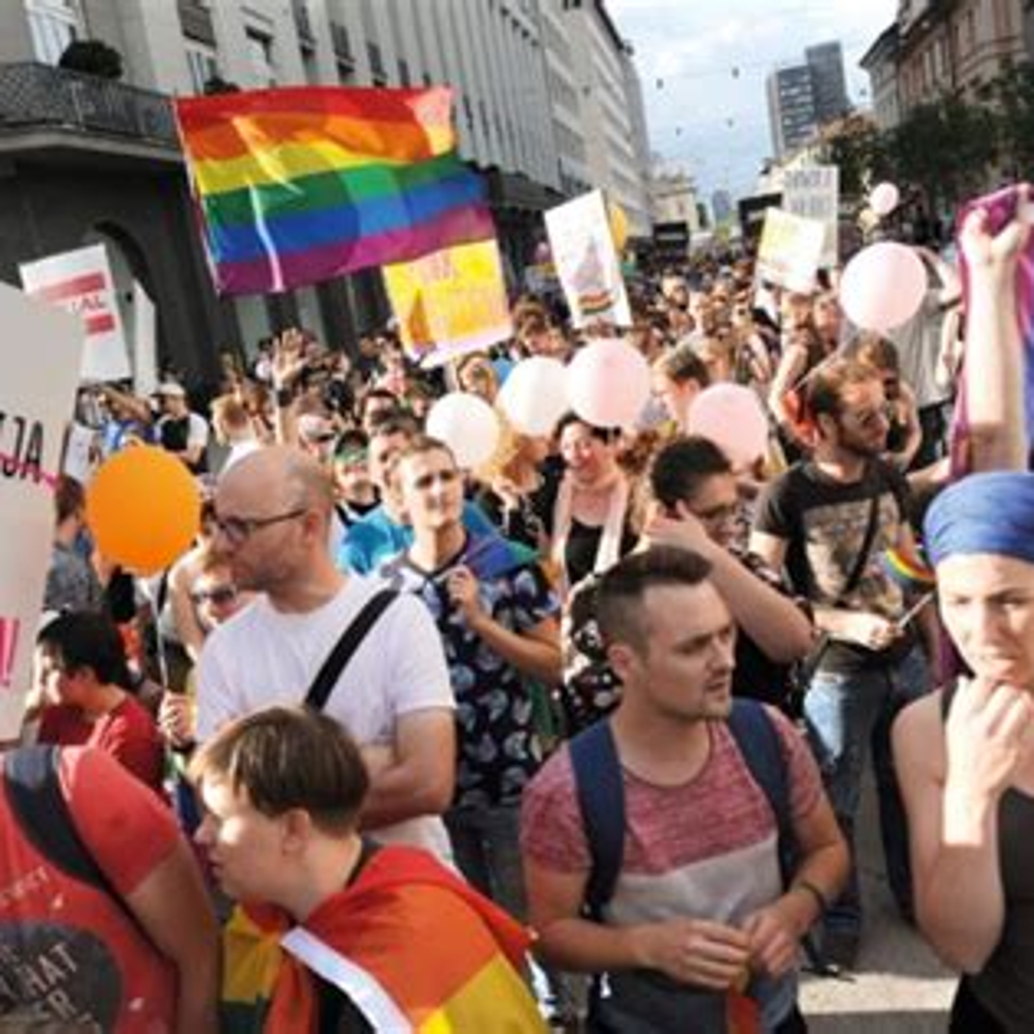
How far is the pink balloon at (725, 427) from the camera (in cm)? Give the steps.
Edge pixels: (738, 384), (738, 469)
True size ≈ 28.8 cm
Size in the image = 469 − 384 = 85 px
Focal length ≈ 1180 px
Depth = focal length × true size / size in the image = 1180 × 28.8 / 85 = 399.8 cm
